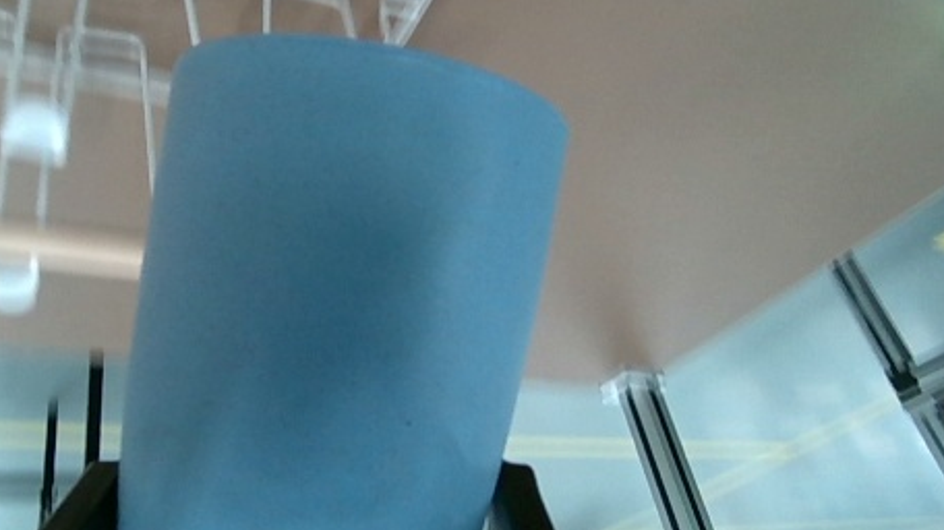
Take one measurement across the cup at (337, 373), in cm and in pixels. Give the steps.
Actual size ≈ 6.4 cm
Opposite edges: (132, 339), (514, 403)
Apparent size = √((514 − 132)² + (403 − 339)²) = 387 px
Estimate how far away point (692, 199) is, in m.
0.659
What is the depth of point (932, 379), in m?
1.217
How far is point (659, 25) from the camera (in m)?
0.491
